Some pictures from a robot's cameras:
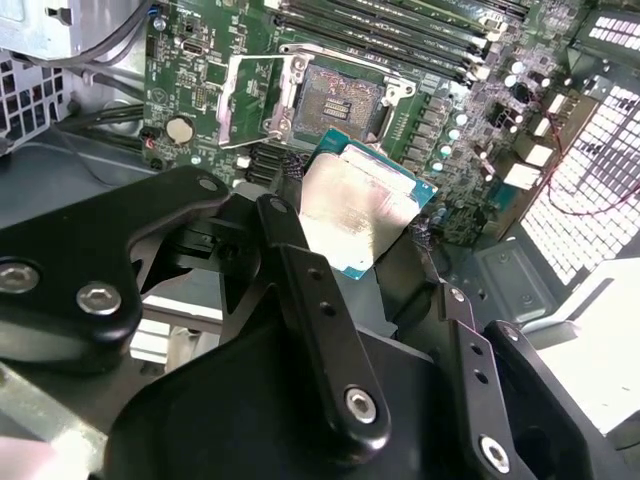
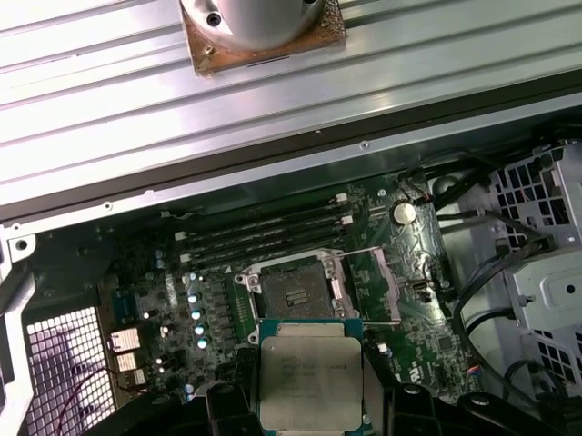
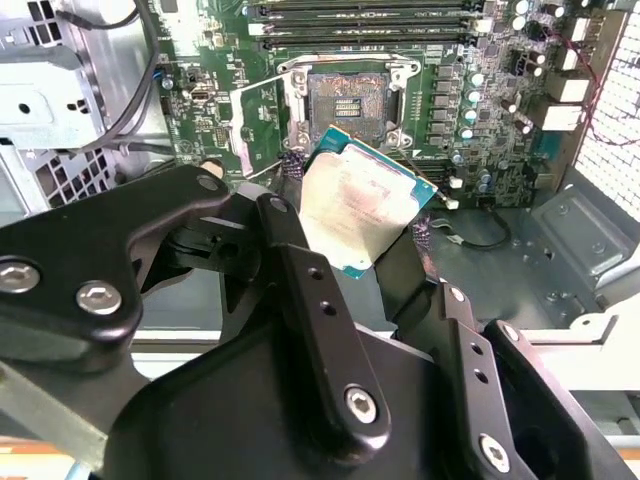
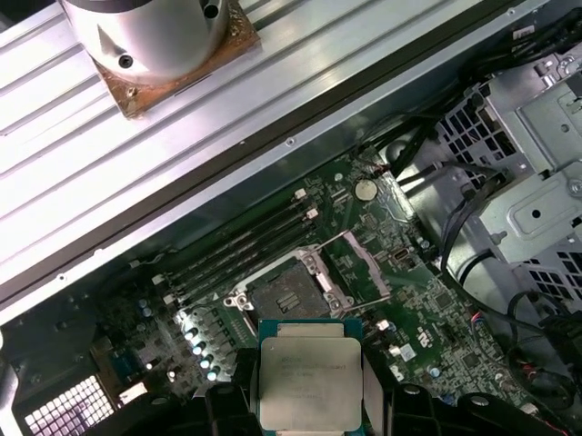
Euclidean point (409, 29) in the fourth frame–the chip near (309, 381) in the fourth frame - 354 millimetres
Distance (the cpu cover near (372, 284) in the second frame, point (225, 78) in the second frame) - 250 millimetres
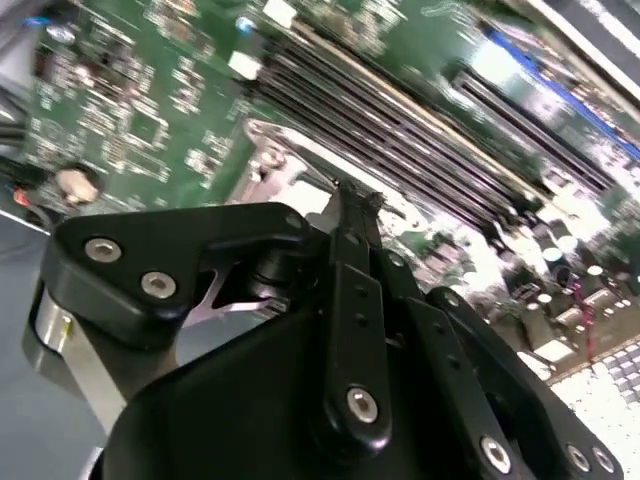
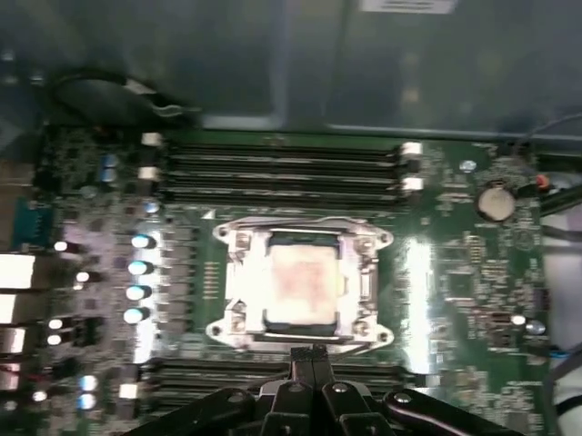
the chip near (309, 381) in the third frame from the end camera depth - 149 millimetres
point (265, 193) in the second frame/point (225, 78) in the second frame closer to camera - point (265, 193) in the second frame
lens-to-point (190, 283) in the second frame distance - 331 millimetres
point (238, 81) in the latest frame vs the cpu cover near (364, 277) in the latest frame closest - point (238, 81) in the latest frame
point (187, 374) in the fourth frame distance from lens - 325 millimetres
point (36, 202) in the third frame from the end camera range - 359 millimetres
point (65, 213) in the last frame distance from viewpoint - 210 millimetres
